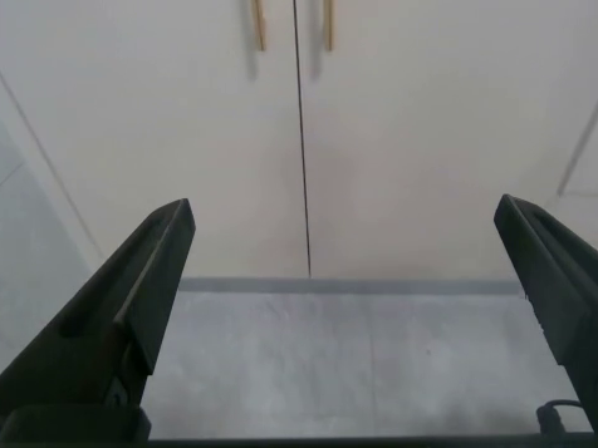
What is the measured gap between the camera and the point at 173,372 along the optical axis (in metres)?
0.842

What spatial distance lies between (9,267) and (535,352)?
0.972 meters

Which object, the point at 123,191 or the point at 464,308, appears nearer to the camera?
the point at 123,191

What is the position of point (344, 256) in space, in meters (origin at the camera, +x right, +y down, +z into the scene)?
(0.092, 0.063, 0.791)

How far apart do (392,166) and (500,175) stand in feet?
0.578

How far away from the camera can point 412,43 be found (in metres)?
0.500

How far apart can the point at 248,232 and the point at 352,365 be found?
352 mm

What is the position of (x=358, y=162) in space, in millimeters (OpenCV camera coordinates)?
(94, -96, 629)

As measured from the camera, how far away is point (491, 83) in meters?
0.530

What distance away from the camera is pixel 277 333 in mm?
892

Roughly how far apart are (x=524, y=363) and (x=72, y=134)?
923 millimetres

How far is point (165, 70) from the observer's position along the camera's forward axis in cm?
54.2

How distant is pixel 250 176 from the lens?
658 millimetres

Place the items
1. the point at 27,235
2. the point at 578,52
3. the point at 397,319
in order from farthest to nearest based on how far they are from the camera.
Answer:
the point at 397,319 → the point at 27,235 → the point at 578,52

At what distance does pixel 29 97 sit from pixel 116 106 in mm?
118

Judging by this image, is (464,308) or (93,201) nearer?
(93,201)

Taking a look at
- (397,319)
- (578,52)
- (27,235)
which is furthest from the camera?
(397,319)

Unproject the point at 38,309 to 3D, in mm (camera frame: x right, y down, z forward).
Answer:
(-429, 141, 681)

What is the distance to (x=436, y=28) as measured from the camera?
1.594 feet

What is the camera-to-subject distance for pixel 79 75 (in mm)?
550

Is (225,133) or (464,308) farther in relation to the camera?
(464,308)

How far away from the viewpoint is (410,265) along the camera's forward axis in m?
0.802
